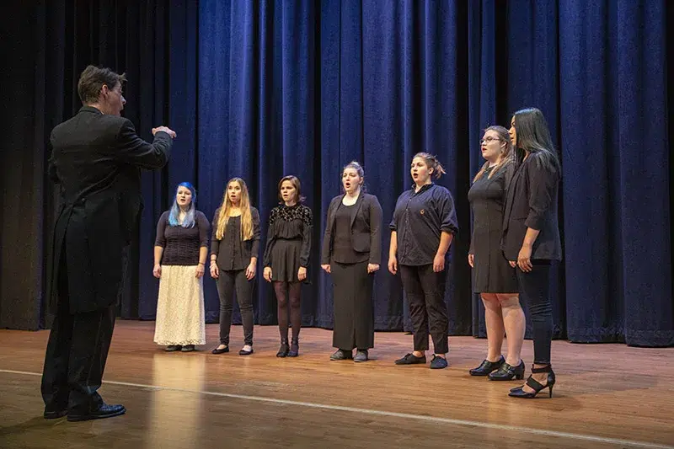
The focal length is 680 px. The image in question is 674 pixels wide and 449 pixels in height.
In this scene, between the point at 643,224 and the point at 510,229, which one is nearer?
the point at 510,229

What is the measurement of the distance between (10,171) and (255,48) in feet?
9.76

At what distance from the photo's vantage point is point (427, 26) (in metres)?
6.41

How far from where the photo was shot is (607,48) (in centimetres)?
571

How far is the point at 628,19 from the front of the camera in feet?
18.1

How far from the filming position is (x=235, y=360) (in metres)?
4.71

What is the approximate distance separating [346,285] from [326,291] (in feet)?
6.83

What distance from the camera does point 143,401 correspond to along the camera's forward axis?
322 centimetres

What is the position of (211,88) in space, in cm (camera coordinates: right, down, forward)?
(-144, -156, 775)

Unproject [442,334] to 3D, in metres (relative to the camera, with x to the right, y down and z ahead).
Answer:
(0.68, 0.70, 4.36)

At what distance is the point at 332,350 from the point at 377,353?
0.39 m

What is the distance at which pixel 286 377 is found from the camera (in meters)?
3.93

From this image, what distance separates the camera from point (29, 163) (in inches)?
287

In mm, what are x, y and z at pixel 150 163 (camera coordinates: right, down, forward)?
(-774, -252, 2820)

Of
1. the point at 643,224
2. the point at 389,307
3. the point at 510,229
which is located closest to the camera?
the point at 510,229

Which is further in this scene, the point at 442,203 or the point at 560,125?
the point at 560,125

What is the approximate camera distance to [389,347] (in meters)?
5.38

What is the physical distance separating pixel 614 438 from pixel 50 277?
7.57 feet

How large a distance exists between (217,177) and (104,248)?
490 centimetres

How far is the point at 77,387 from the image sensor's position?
273cm

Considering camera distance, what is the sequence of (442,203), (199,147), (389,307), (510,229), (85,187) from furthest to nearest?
(199,147) → (389,307) → (442,203) → (510,229) → (85,187)

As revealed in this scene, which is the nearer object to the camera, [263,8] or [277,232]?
[277,232]

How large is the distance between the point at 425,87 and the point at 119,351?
360cm
